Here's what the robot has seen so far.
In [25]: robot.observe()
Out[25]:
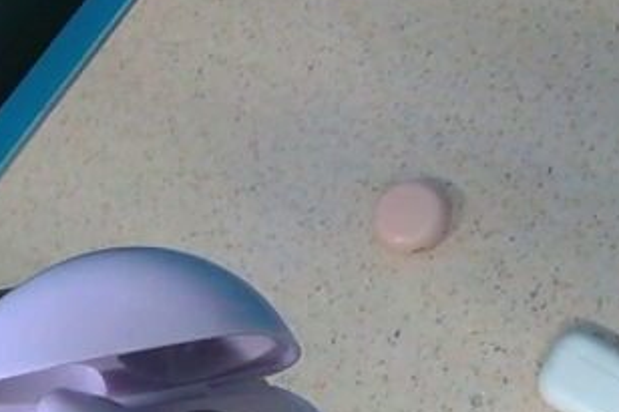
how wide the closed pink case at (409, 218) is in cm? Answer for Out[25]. Probably around 5.0 cm.
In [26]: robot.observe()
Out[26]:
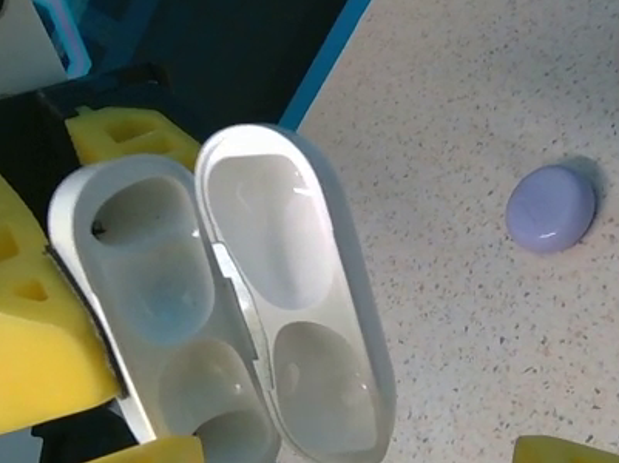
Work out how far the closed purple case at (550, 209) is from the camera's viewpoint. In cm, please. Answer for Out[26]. Somewhere near 31.2 cm.
